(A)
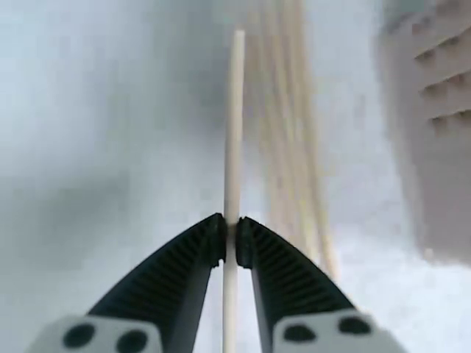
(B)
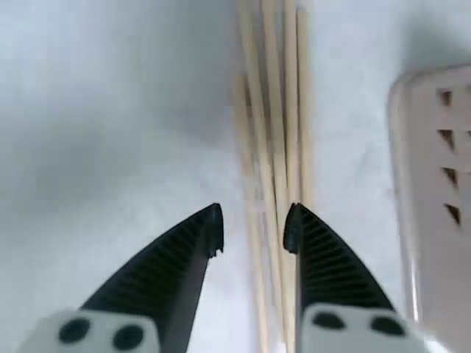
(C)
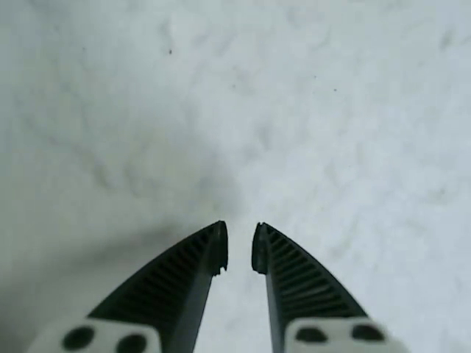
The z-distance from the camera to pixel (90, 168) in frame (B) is seven inches.
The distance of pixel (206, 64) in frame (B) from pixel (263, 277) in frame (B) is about five inches.
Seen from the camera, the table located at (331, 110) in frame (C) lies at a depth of seven inches.
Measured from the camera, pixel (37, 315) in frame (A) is seven inches away.
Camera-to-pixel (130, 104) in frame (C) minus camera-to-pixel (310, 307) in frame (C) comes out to two inches.
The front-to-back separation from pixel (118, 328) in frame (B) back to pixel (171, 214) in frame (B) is four inches.
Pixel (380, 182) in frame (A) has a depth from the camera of eight inches.
